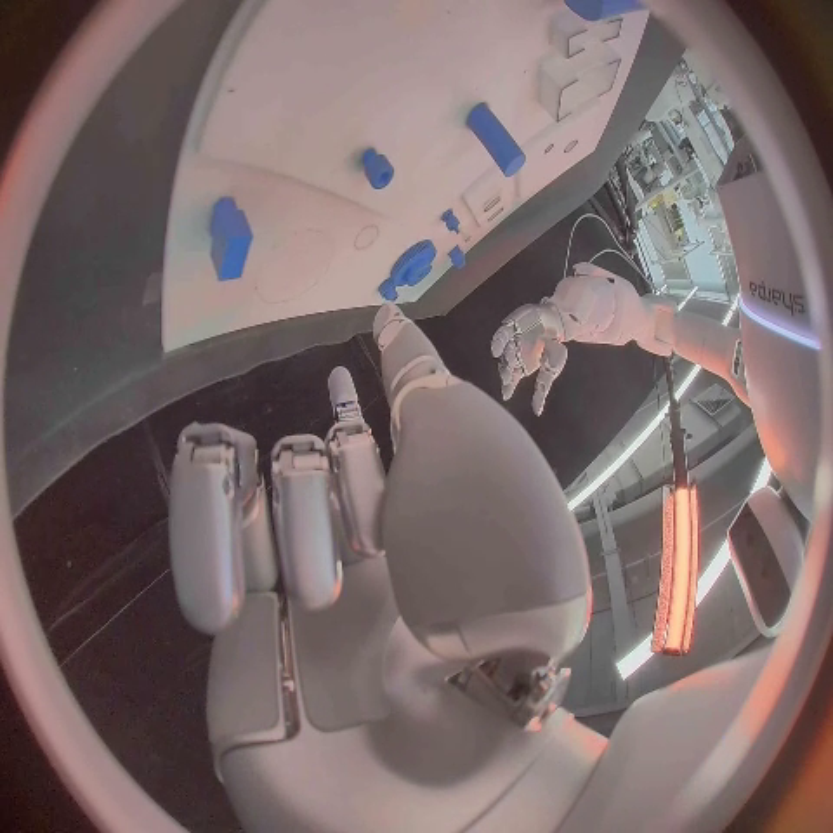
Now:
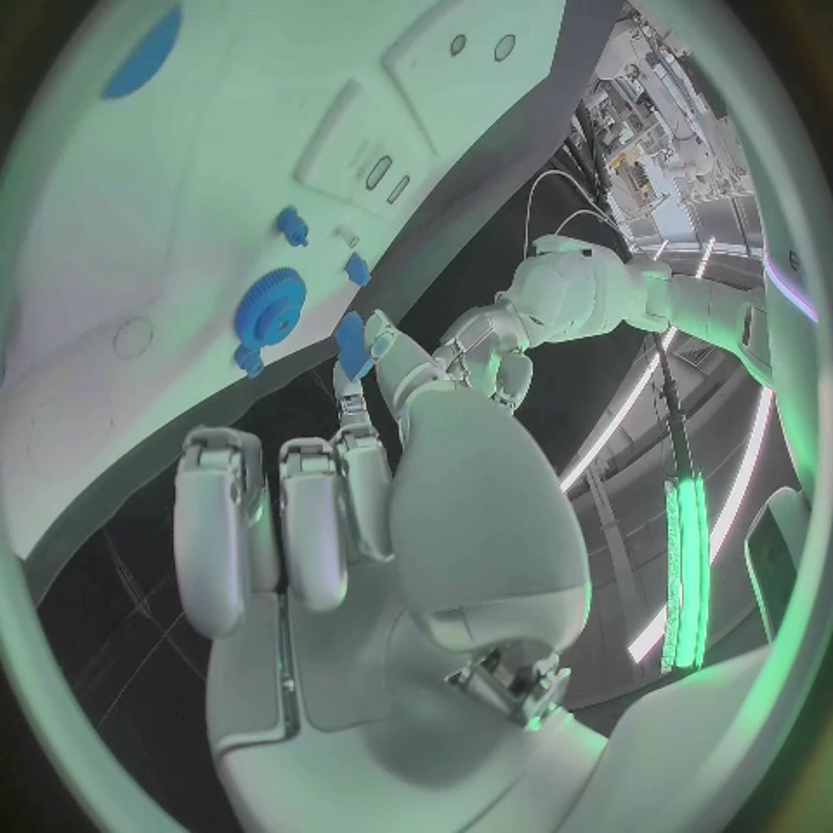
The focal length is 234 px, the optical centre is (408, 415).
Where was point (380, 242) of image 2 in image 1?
[473, 241]
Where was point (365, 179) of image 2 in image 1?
[485, 206]
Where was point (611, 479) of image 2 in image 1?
[617, 511]
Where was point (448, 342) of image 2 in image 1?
[509, 324]
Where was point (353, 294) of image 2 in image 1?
[444, 271]
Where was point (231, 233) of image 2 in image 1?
[428, 211]
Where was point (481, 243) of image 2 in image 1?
[525, 259]
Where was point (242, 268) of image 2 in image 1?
[418, 231]
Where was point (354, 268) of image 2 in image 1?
[456, 255]
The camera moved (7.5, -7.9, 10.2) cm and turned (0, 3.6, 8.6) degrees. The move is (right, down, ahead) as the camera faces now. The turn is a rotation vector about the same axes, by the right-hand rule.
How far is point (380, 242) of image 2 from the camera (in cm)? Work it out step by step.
Same point in image 1: (473, 241)
Lens distortion: too large to triangulate
Depth by eye ≈ 23.3 cm
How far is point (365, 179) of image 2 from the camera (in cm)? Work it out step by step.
Same point in image 1: (485, 206)
Lens distortion: too large to triangulate
Depth by eye ≈ 12.7 cm
